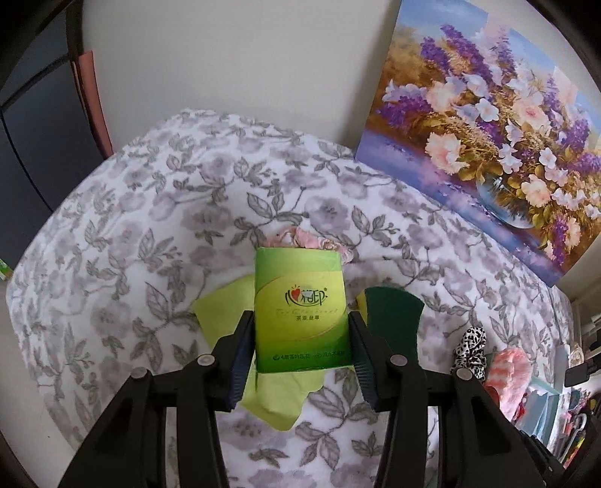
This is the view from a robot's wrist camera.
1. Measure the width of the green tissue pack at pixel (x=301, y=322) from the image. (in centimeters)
4.5
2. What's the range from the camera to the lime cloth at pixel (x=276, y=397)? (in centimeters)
18.9
